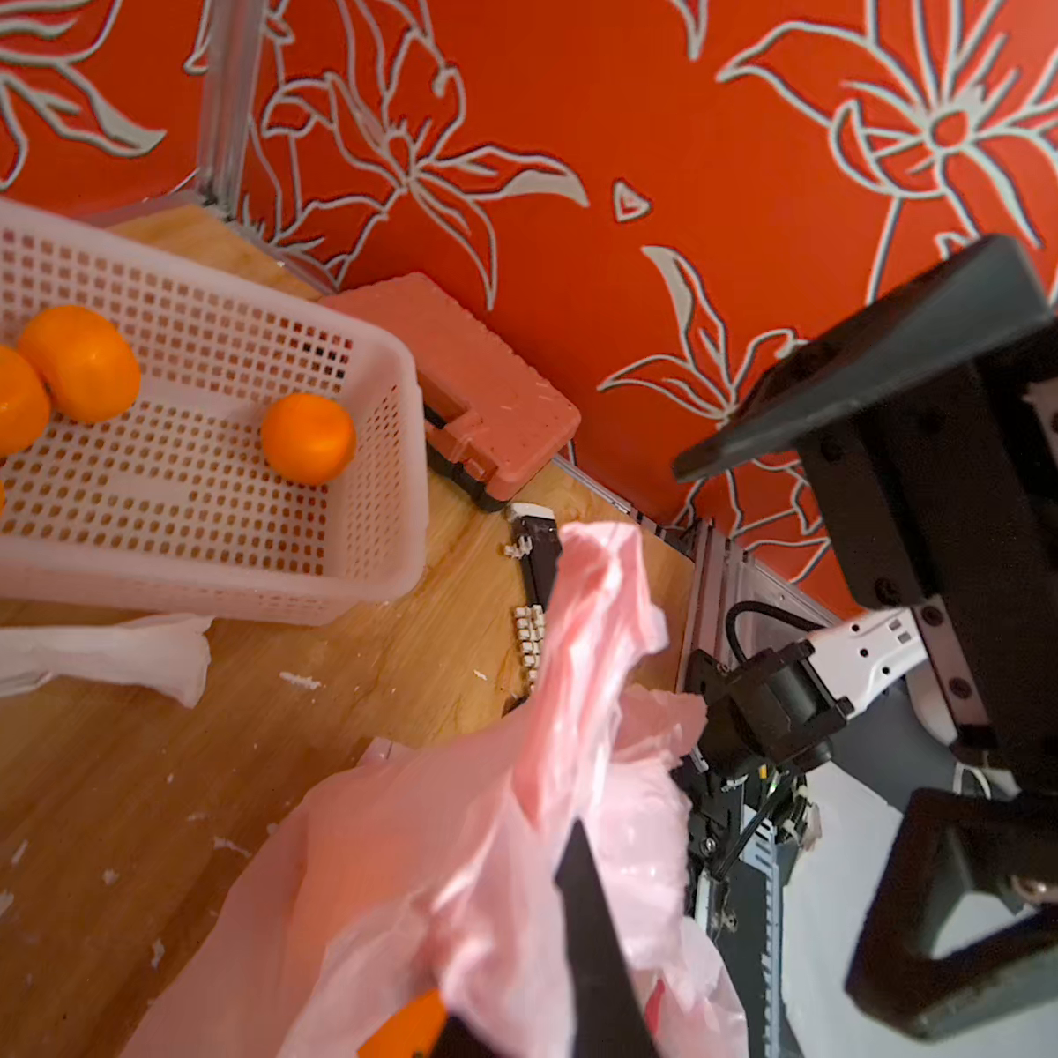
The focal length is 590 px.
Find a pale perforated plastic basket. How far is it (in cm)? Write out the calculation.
Location: (151, 516)
Opposite edges: (41, 598), (77, 223)
Size in pixels = sqrt((77 - 41)^2 + (598 - 223)^2) = 377 px
Real size: about 25.3 cm
Depth = focal length * real size / size in pixels = 590 * 25.3 / 377 = 39.6 cm
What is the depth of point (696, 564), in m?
0.74
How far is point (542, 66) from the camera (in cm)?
58.1
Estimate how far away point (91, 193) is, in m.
0.60
